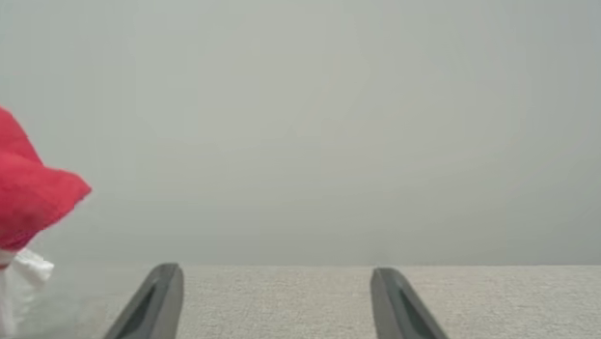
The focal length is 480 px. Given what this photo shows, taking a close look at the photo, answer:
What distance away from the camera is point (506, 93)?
1.863ft

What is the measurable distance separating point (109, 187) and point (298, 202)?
0.955ft

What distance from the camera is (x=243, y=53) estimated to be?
0.60 m

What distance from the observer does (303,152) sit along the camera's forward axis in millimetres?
629

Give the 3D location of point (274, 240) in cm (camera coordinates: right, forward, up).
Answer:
(-3.8, 67.9, -10.4)

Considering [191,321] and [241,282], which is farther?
[241,282]

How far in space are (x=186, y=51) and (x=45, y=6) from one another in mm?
202

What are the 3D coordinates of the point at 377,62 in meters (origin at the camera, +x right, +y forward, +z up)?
(0.088, 0.579, 0.122)

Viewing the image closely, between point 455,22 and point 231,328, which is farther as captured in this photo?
point 455,22

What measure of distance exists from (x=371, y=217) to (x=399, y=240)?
4.9cm

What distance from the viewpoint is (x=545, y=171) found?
23.16 inches

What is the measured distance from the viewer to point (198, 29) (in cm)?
59.8

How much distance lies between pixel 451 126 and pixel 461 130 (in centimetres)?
1.3

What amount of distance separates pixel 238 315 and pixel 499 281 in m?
0.22

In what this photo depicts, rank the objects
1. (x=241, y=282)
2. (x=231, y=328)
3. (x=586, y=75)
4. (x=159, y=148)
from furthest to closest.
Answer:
(x=159, y=148) → (x=586, y=75) → (x=241, y=282) → (x=231, y=328)

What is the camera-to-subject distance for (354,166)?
0.62 m

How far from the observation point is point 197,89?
2.045ft

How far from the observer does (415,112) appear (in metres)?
0.59

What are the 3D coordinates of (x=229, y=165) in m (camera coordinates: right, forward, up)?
(-0.099, 0.652, 0.005)

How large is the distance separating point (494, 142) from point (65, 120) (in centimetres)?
57.6

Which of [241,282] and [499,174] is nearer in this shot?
[241,282]

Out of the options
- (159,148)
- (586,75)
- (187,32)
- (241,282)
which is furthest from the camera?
(159,148)

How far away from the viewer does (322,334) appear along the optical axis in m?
0.33
